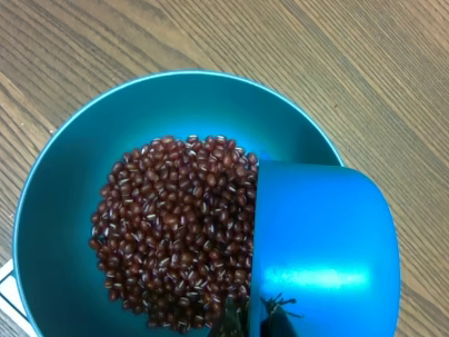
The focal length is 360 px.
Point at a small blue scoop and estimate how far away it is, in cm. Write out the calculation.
Location: (326, 254)
Edge pixels: (253, 267), (399, 279)
Apparent size = √((399 - 253)² + (279 - 267)²) = 146 px
Real size ≈ 4.4 cm
Distance from the camera = focal length · real size / apparent size = 360 · 4.4 / 146 = 10.8 cm
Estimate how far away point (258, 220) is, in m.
0.107
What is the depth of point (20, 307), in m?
0.234
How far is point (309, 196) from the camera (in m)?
0.115
